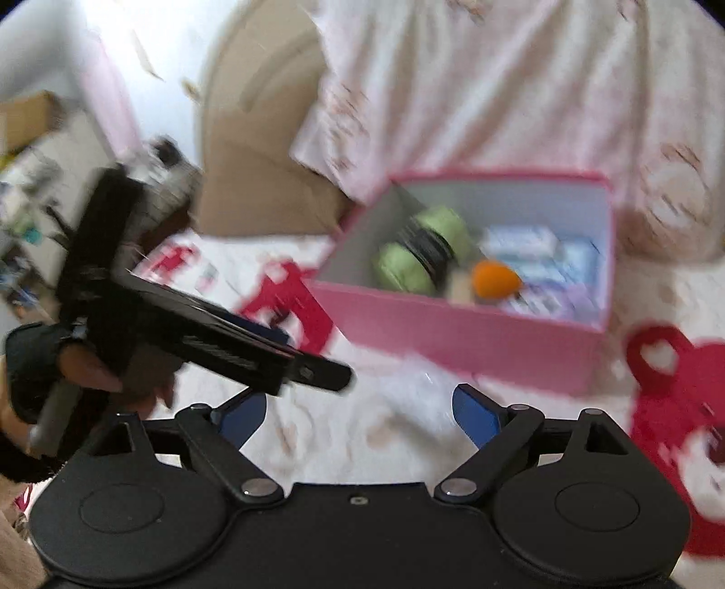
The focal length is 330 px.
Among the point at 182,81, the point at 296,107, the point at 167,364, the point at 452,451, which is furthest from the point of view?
the point at 182,81

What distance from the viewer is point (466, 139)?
400mm

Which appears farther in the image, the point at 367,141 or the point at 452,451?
the point at 367,141

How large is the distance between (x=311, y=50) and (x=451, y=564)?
29.86 inches

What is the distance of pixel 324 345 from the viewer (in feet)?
1.385

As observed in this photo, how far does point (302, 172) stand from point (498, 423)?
55.9cm

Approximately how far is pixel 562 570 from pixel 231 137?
798mm

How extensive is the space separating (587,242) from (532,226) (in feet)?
0.255

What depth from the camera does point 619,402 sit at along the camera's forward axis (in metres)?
0.230

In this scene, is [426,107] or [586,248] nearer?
[586,248]

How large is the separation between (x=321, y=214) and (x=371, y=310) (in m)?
0.283

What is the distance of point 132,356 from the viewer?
0.143 m

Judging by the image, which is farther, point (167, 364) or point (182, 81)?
point (182, 81)

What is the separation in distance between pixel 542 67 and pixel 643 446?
1.385 feet

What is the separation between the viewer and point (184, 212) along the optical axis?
55.80 inches

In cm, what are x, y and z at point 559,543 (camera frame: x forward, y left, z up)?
(3.9, -3.1, -3.6)

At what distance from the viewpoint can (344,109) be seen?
1.457 ft

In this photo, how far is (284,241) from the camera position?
640 millimetres

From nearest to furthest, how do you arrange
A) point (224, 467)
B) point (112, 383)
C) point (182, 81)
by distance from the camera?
point (224, 467) < point (112, 383) < point (182, 81)

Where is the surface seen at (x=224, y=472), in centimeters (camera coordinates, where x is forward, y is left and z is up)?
(6.1, 2.9, -3.2)

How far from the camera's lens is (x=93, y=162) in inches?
51.77

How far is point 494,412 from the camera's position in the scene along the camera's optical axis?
10.0 centimetres

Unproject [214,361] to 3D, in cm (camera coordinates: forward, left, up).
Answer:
(15.4, 7.2, -2.1)
